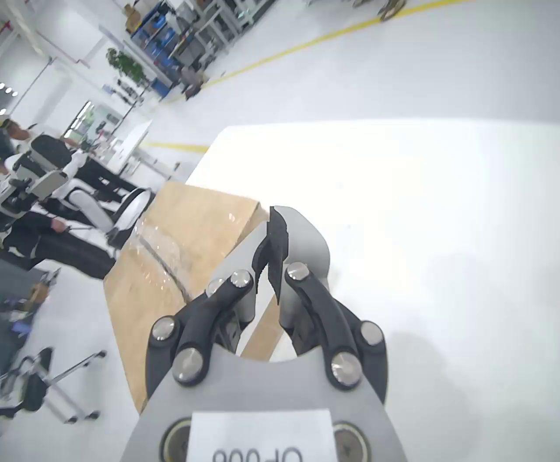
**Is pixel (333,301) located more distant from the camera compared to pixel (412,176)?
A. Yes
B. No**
B.

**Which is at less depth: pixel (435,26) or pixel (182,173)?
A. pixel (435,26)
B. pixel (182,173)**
A.

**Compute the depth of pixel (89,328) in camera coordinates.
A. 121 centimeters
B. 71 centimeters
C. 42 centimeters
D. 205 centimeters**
D.

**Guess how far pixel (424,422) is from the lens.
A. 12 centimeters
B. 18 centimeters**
B.

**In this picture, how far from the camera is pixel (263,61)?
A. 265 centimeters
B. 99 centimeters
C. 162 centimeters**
A.

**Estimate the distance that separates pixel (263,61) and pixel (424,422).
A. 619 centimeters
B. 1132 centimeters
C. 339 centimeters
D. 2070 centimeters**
C.

